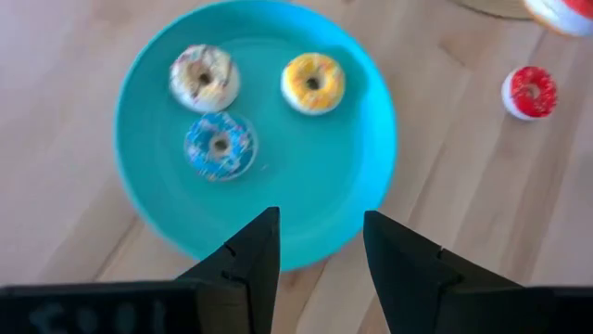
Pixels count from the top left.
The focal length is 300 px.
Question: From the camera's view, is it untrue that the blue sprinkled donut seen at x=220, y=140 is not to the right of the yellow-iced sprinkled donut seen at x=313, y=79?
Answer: No

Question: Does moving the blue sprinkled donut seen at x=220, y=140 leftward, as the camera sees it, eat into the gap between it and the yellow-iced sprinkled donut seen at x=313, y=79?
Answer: No

